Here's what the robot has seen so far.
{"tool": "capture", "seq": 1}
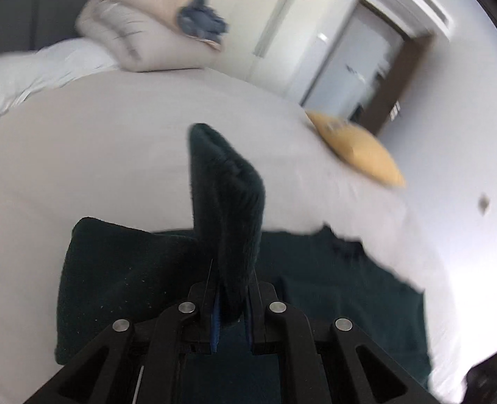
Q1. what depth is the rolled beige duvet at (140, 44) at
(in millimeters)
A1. 601

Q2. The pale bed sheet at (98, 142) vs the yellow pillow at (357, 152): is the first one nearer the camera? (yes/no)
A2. Yes

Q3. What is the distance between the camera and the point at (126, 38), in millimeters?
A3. 595

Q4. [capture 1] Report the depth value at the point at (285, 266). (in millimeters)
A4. 287

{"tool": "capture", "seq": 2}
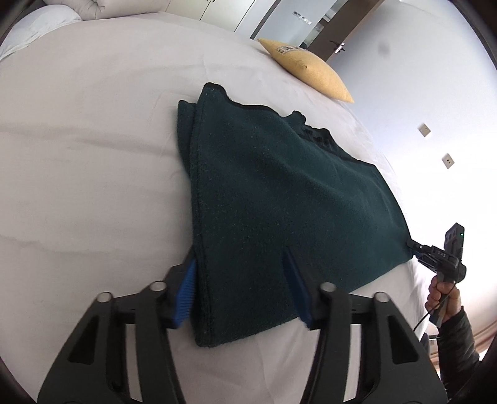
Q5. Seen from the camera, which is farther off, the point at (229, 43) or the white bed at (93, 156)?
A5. point at (229, 43)

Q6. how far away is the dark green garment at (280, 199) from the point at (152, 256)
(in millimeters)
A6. 124

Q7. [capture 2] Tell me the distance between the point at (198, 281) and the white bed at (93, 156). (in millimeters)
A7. 140

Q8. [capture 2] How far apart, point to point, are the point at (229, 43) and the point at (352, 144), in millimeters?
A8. 603

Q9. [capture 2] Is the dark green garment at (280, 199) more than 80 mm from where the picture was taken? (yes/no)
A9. Yes

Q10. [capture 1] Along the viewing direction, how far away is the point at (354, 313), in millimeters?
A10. 254

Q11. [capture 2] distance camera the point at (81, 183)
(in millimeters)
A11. 112

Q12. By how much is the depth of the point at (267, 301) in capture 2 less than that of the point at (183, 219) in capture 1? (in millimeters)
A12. 155

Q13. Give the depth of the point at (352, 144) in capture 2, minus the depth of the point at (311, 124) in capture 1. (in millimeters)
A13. -554

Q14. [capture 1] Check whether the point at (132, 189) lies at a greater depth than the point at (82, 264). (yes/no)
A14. Yes

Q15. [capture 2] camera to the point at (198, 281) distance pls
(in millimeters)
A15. 105

